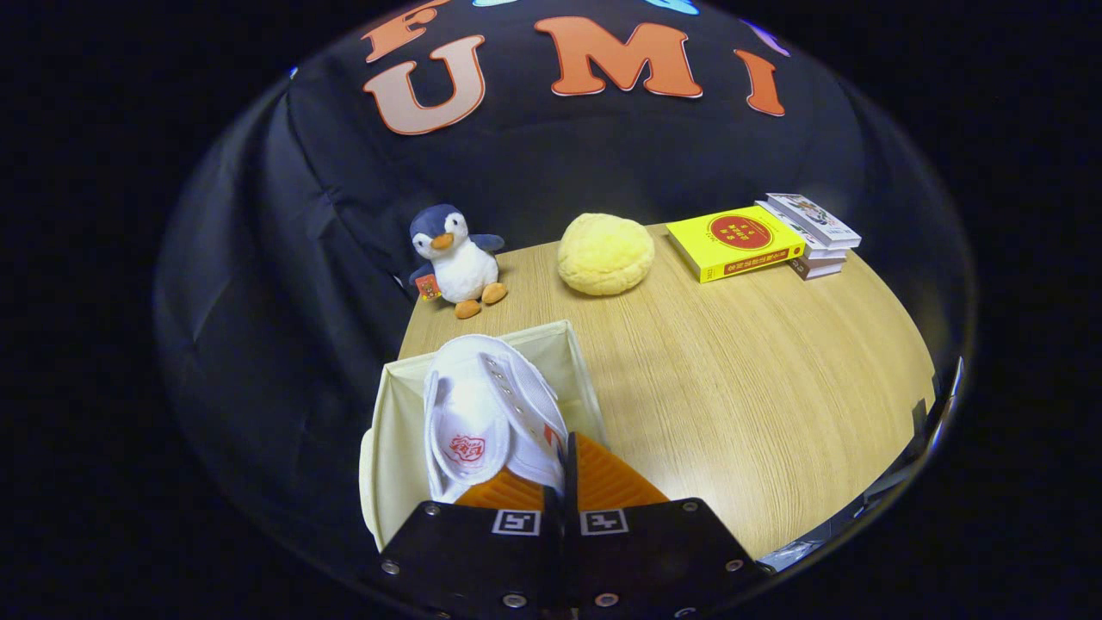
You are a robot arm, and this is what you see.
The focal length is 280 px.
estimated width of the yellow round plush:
0.15 meters
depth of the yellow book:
0.44 meters
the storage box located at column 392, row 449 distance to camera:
0.21 meters
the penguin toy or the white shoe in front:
The white shoe
